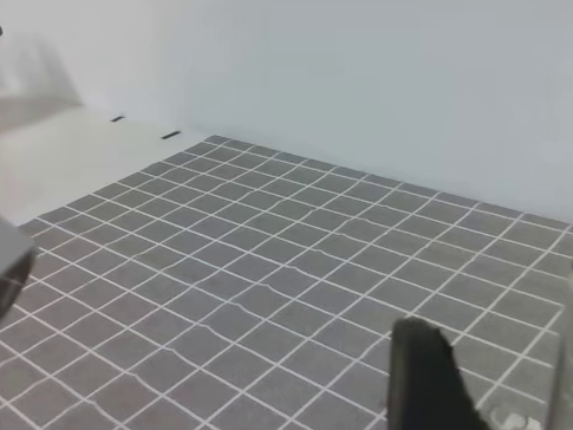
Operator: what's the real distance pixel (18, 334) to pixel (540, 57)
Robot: About 52.4 cm.
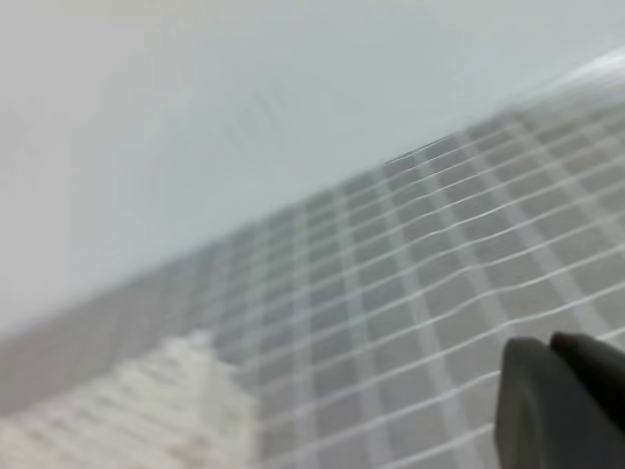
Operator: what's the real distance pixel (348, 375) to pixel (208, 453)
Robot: About 10.5 cm.
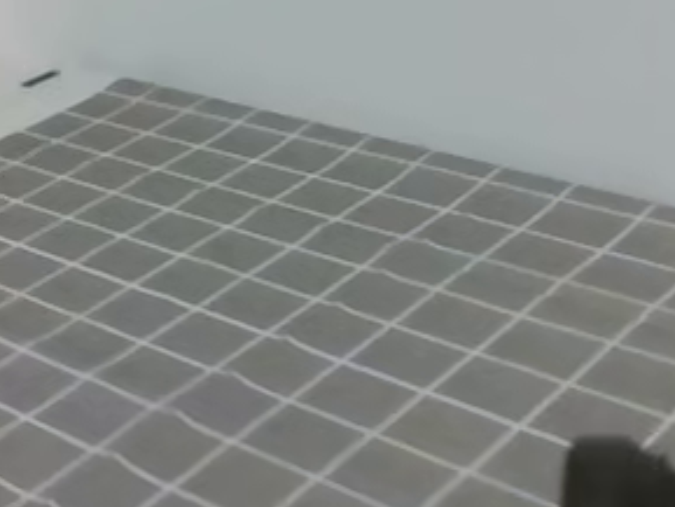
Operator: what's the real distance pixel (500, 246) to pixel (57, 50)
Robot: About 45.5 cm.
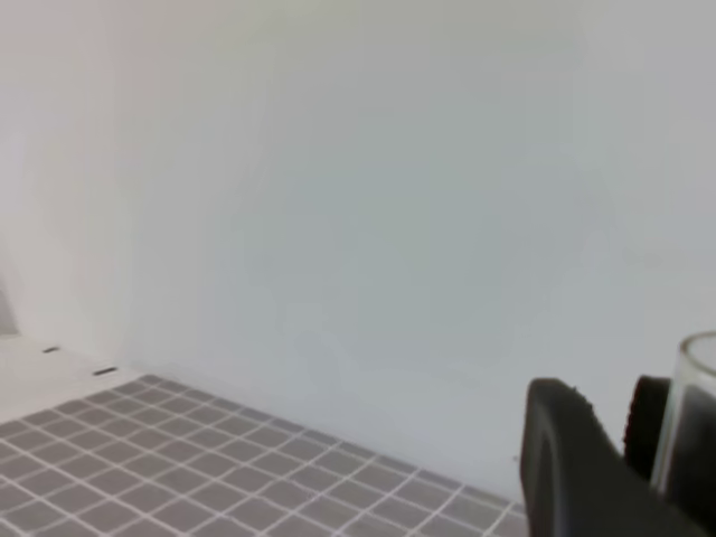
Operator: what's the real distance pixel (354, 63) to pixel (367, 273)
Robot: About 19.5 cm.
